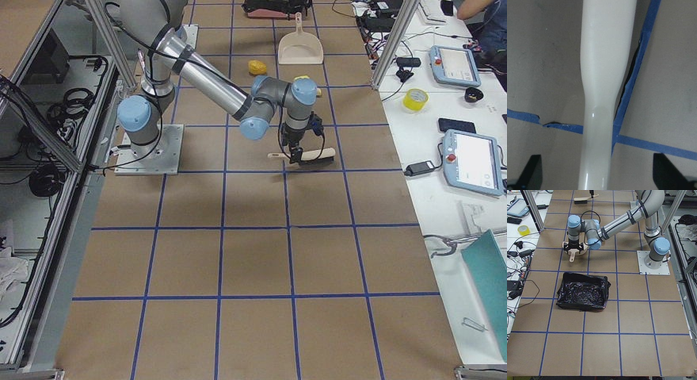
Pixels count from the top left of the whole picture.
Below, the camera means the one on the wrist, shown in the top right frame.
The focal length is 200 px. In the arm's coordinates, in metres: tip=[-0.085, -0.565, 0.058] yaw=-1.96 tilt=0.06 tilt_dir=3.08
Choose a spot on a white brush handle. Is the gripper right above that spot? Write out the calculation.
White brush handle: at (608, 71)
Spot straight below the gripper: (596, 160)
Offset right in the picture ~ 0.009 m
Offset up in the picture ~ 0.073 m
Picture right, in the arm's axes = (cos(yaw), sin(yaw)) = (cos(-1.96), sin(-1.96)) = (-0.379, -0.925)
Picture up, in the arm's axes = (-sin(yaw), cos(yaw)) = (0.925, -0.379)
Move = offset right * picture right + offset up * picture up = 0.009 * (-0.379, -0.925) + 0.073 * (0.925, -0.379) = (0.064, -0.036) m
Goal = tip + move = (-0.085, -0.565) + (0.064, -0.036) = (-0.021, -0.601) m
Length of the move = sqrt(0.064**2 + (-0.036)**2) = 0.073 m
Lined up (within 0.02 m)? 0.073 >= 0.02, so no
